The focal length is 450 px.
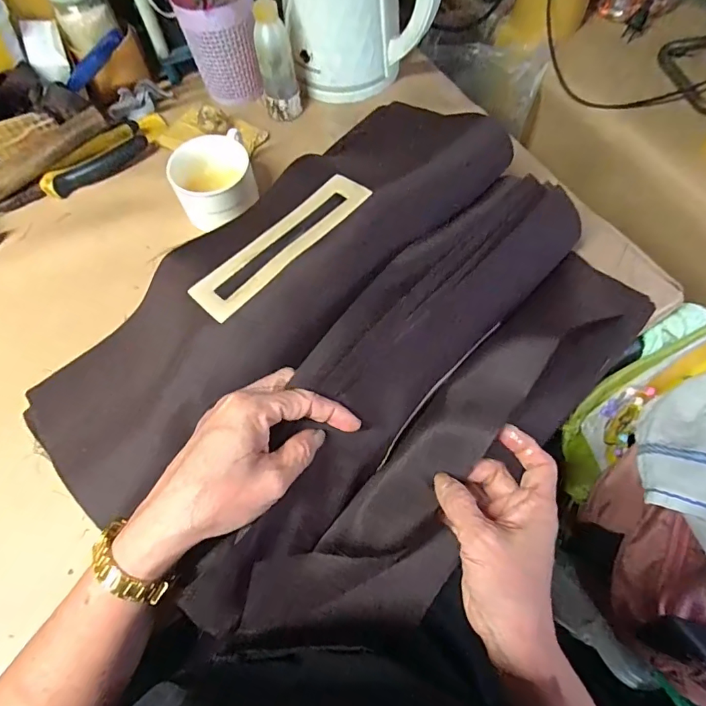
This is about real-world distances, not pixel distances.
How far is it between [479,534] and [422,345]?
13.9 centimetres

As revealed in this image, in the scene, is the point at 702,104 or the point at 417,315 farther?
the point at 702,104

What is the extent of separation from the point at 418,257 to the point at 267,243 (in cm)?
12.1

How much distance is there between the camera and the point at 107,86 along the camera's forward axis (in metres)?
0.604

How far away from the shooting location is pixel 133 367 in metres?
0.339

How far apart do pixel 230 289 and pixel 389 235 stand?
0.137 metres

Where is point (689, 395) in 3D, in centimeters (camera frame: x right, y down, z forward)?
(32.6, 4.1, 43.9)

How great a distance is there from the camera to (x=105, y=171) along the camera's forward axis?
0.562 metres

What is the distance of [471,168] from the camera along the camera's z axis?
1.353 feet

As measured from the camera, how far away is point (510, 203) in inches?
16.24

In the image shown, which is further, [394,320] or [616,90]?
[616,90]

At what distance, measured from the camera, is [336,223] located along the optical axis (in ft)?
1.175

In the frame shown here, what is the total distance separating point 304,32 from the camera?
0.549m

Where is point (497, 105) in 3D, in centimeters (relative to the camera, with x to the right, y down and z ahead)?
(21.3, -36.4, 66.8)

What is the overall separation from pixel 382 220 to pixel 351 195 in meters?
0.033

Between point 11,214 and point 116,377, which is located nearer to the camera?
point 116,377

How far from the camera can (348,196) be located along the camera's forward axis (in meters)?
0.371

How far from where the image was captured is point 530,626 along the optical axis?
0.263 meters

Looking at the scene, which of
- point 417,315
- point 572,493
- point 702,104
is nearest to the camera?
point 417,315

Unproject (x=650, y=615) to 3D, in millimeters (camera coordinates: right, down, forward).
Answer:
(227, 200, 346)

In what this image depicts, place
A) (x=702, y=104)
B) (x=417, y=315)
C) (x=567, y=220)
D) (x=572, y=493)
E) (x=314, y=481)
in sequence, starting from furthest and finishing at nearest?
(x=702, y=104) > (x=572, y=493) > (x=567, y=220) > (x=417, y=315) > (x=314, y=481)

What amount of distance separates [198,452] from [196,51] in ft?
1.765

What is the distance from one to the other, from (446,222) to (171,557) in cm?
32.7
